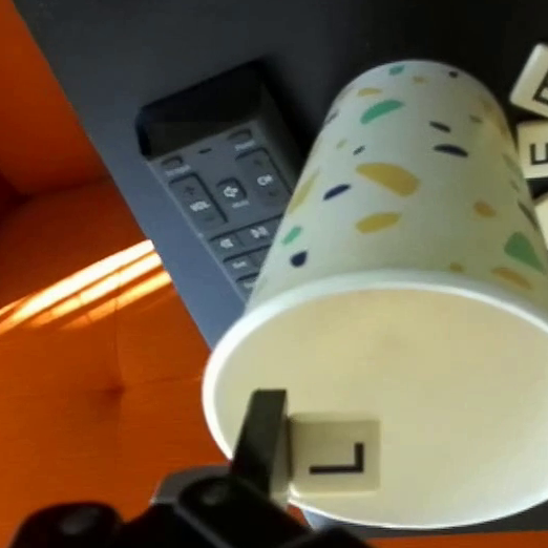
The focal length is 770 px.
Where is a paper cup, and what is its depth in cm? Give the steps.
Location: (417, 365)
Endpoints: (310, 154), (453, 525)
Apparent size = sqrt((453 - 310)^2 + (525 - 154)^2) = 398 px
Real size ≈ 10.0 cm
Depth = focal length * real size / apparent size = 770 * 10.0 / 398 = 19.3 cm
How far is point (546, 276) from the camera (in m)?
0.156
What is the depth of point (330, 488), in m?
0.151
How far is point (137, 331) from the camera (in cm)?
68.6
